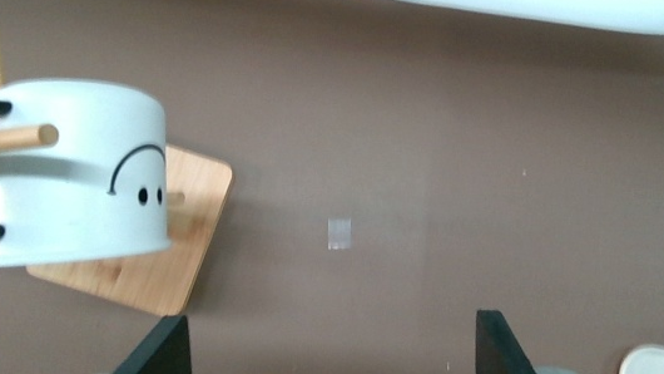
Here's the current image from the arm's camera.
**Question:** Is the mug lost if only the left half of the frame is kept?
**Answer:** no

**Question:** Which half, top or bottom, does the mug occupy after the frame is given a three-quarter turn anticlockwise?
**Answer:** top

